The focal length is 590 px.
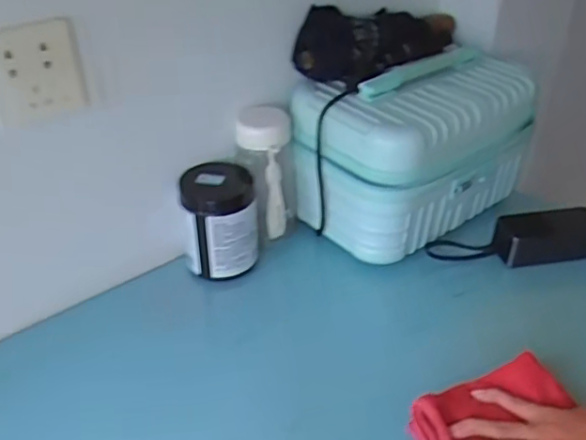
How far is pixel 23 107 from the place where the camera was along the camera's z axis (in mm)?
551

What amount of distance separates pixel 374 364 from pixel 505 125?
33.4cm

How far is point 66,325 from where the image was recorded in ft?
2.195

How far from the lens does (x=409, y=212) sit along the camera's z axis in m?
0.670

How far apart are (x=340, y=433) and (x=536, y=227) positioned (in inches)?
13.89

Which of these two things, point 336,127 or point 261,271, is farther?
point 261,271

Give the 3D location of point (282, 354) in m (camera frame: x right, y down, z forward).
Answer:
(-0.013, 0.168, 0.735)

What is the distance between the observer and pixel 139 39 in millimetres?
555

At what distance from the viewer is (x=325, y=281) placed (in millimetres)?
740

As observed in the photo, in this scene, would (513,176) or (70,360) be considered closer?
(70,360)

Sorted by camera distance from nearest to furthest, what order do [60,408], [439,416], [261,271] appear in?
[439,416] < [60,408] < [261,271]

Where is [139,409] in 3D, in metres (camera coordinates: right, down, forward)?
(-0.179, 0.220, 0.688)

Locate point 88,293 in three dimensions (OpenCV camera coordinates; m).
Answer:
(-0.239, 0.086, 0.691)

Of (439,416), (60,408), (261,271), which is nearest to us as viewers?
(439,416)

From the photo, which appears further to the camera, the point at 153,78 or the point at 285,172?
the point at 285,172

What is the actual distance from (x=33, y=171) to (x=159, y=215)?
0.541ft

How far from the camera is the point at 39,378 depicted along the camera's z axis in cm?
63.9

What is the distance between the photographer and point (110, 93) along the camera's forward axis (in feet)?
2.178

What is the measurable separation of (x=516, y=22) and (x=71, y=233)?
2.127 feet

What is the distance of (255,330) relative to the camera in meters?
0.729

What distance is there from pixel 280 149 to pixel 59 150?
0.247 meters

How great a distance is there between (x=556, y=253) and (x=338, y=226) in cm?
27.1

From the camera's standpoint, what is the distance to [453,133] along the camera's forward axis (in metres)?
0.651
